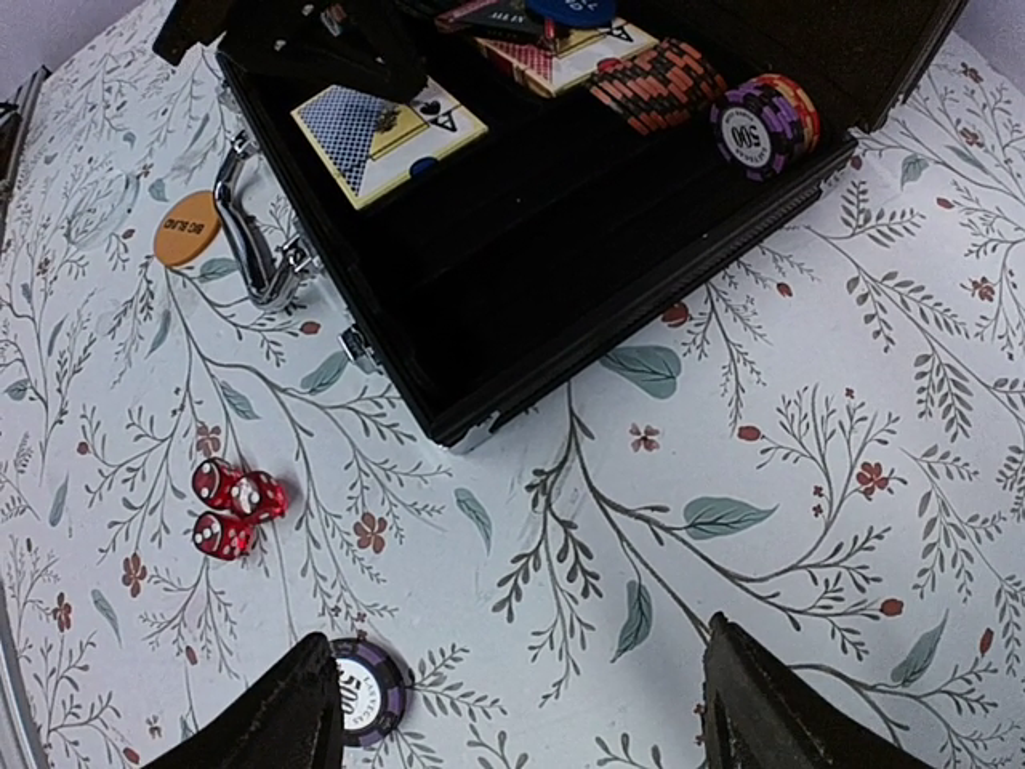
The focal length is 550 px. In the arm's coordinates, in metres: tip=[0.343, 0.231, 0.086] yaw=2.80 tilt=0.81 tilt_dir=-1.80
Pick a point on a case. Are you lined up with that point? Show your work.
Case: pixel (521, 257)
Going straight down, the gripper lands at: (553, 626)
Offset right in the picture: about -0.005 m
Offset up in the picture: about 0.131 m
Picture right, in the arm's axes = (cos(yaw), sin(yaw)) = (cos(2.80), sin(2.80)) = (-0.942, 0.335)
Picture up, in the arm's axes = (-sin(yaw), cos(yaw)) = (-0.335, -0.942)
Move = offset right * picture right + offset up * picture up = -0.005 * (-0.942, 0.335) + 0.131 * (-0.335, -0.942) = (-0.039, -0.125) m
Goal = tip + move = (0.343, 0.231) + (-0.039, -0.125) = (0.304, 0.106) m
Distance to move = sqrt((-0.039)^2 + (-0.125)^2) = 0.131 m
Lined up (within 0.02 m)? 0.131 >= 0.02, so no
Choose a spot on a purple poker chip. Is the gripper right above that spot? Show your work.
Purple poker chip: pixel (372, 684)
Going straight down, the gripper lands at: (553, 626)
Offset right in the picture: about -0.062 m
Offset up in the picture: about -0.021 m
Picture right, in the arm's axes = (cos(yaw), sin(yaw)) = (cos(2.80), sin(2.80)) = (-0.942, 0.335)
Picture up, in the arm's axes = (-sin(yaw), cos(yaw)) = (-0.335, -0.942)
Move = offset right * picture right + offset up * picture up = -0.062 * (-0.942, 0.335) + (-0.021) * (-0.335, -0.942) = (0.065, -0.001) m
Goal = tip + move = (0.343, 0.231) + (0.065, -0.001) = (0.408, 0.230) m
Distance to move = sqrt(0.065^2 + (-0.001)^2) = 0.065 m
Lined up (within 0.02 m)? 0.065 >= 0.02, so no
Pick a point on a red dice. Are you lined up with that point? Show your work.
Red dice: pixel (215, 476)
Going straight down, the gripper lands at: (553, 626)
Offset right in the picture: about -0.125 m
Offset up in the picture: about 0.051 m
Picture right, in the arm's axes = (cos(yaw), sin(yaw)) = (cos(2.80), sin(2.80)) = (-0.942, 0.335)
Picture up, in the arm's axes = (-sin(yaw), cos(yaw)) = (-0.335, -0.942)
Move = offset right * picture right + offset up * picture up = -0.125 * (-0.942, 0.335) + 0.051 * (-0.335, -0.942) = (0.101, -0.090) m
Goal = tip + move = (0.343, 0.231) + (0.101, -0.090) = (0.444, 0.141) m
Distance to move = sqrt(0.101^2 + (-0.090)^2) = 0.135 m
Lined up (within 0.02 m)? 0.135 >= 0.02, so no
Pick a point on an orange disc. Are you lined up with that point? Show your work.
Orange disc: pixel (189, 228)
Going straight down, the gripper lands at: (553, 626)
Offset right in the picture: about -0.185 m
Offset up in the picture: about 0.187 m
Picture right, in the arm's axes = (cos(yaw), sin(yaw)) = (cos(2.80), sin(2.80)) = (-0.942, 0.335)
Picture up, in the arm's axes = (-sin(yaw), cos(yaw)) = (-0.335, -0.942)
Move = offset right * picture right + offset up * picture up = -0.185 * (-0.942, 0.335) + 0.187 * (-0.335, -0.942) = (0.112, -0.238) m
Goal = tip + move = (0.343, 0.231) + (0.112, -0.238) = (0.455, -0.007) m
Distance to move = sqrt(0.112^2 + (-0.238)^2) = 0.263 m
Lined up (within 0.02 m)? 0.263 >= 0.02, so no
